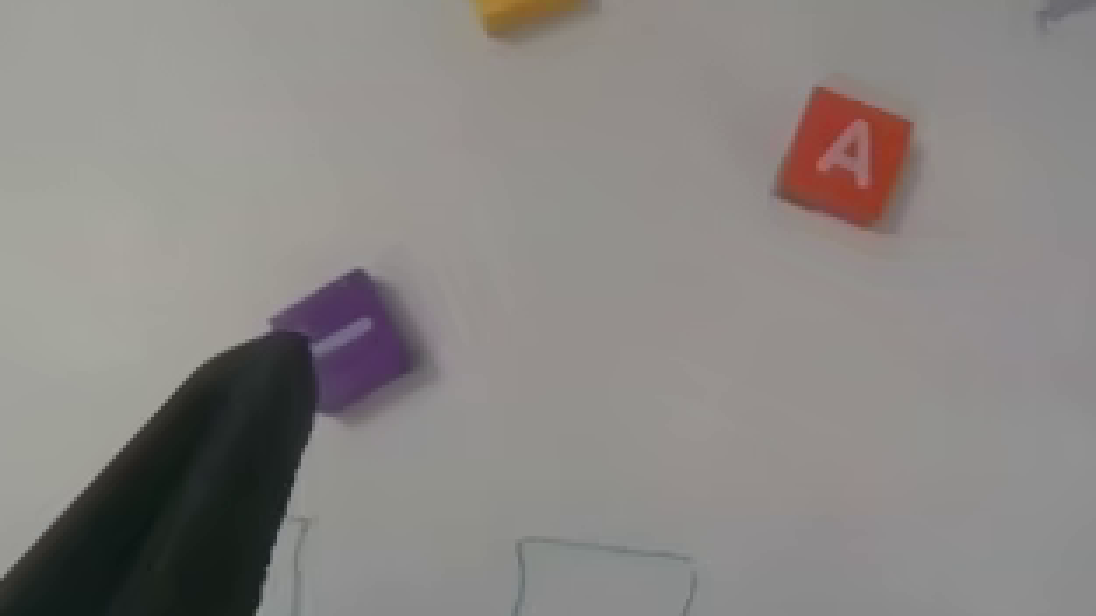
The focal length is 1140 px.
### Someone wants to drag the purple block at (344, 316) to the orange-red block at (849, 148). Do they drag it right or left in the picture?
right

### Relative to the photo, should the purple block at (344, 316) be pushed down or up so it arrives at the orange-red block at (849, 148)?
up

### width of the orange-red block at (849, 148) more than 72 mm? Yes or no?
no

